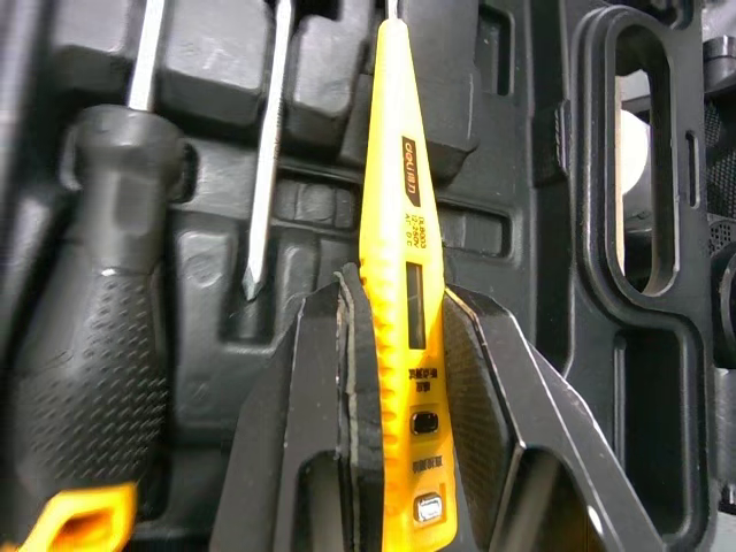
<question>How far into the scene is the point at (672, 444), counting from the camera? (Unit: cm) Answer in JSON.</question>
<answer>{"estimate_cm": 13.9}</answer>
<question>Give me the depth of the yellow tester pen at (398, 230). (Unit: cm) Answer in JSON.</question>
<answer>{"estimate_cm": 9.2}</answer>
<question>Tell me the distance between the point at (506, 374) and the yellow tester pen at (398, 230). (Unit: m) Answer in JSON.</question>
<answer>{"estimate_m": 0.038}</answer>
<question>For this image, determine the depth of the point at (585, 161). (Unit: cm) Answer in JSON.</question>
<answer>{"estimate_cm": 13.9}</answer>
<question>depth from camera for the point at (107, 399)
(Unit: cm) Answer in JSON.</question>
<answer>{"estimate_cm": 8.6}</answer>
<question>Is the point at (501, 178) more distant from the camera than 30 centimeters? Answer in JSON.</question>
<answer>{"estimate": false}</answer>
